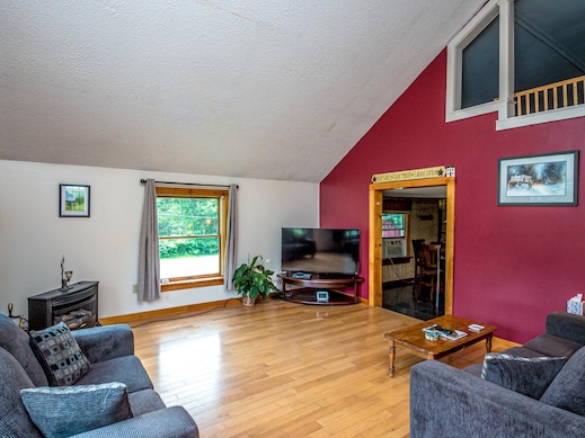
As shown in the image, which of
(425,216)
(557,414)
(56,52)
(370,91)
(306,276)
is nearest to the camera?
(557,414)

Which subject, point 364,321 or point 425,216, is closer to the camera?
point 364,321

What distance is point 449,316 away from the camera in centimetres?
367

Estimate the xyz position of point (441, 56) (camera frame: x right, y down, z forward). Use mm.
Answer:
(1922, -2094, 4380)

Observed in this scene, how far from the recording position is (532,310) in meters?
3.57

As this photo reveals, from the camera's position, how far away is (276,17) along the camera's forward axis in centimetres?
316

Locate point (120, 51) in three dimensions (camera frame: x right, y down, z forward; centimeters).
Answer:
(-155, -151, 307)

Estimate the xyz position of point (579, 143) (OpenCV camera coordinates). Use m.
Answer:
(2.71, -0.71, 3.19)

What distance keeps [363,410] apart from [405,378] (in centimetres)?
67

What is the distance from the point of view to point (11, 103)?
328 cm

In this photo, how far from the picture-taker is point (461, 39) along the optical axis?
4159mm

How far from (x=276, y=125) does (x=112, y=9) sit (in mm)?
2278

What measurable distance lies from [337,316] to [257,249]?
1794 mm

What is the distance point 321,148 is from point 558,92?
3.01 metres

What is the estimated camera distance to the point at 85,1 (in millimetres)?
2648

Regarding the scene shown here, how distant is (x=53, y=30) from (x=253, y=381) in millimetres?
3334

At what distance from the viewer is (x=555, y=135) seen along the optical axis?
336 cm

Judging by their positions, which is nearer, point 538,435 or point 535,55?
point 538,435

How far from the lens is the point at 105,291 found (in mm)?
4500

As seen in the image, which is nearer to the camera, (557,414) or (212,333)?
(557,414)

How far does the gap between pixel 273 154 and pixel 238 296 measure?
2.36 m

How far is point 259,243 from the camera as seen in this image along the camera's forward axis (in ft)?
19.2

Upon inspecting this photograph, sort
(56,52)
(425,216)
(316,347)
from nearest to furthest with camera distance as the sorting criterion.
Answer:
(56,52), (316,347), (425,216)
